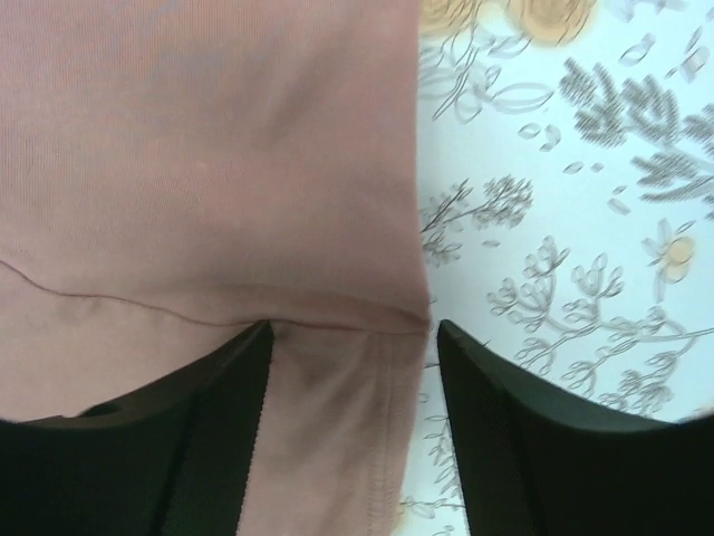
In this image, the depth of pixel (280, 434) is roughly 16.3 centimetres.
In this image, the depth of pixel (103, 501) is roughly 5.7 centimetres.
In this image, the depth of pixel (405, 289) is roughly 14.9 centimetres.
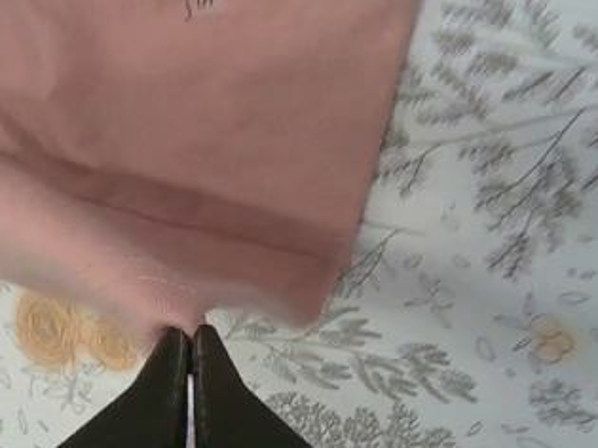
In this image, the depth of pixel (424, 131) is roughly 28.8 centimetres.
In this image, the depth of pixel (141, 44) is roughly 32.2 centimetres.
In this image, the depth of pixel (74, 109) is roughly 33.8 centimetres.
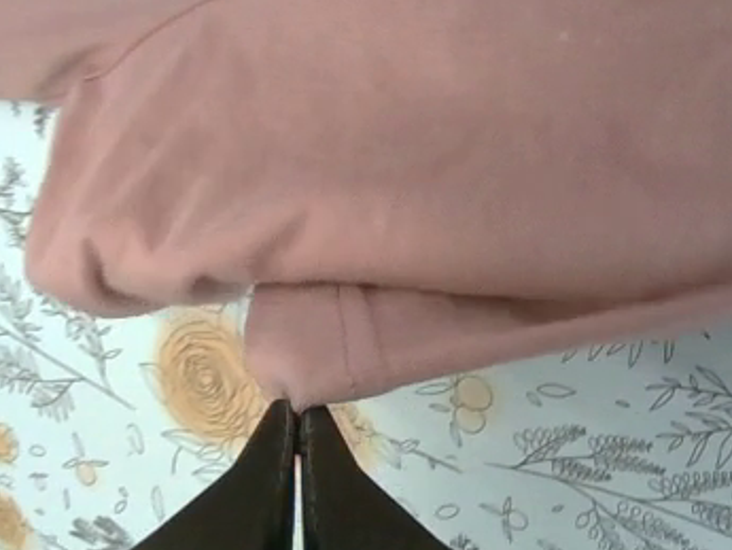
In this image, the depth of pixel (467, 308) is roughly 18.7 centimetres.
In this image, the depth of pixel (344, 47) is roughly 20.6 centimetres.
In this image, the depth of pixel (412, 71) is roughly 19.8 centimetres.
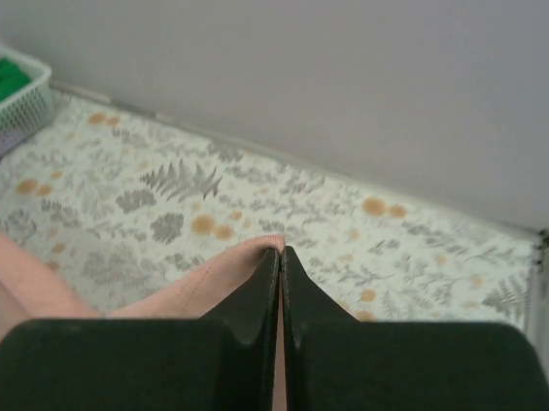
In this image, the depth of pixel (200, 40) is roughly 62.5 centimetres.
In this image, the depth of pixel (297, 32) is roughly 53.6 centimetres.
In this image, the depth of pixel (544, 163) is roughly 51.8 centimetres.
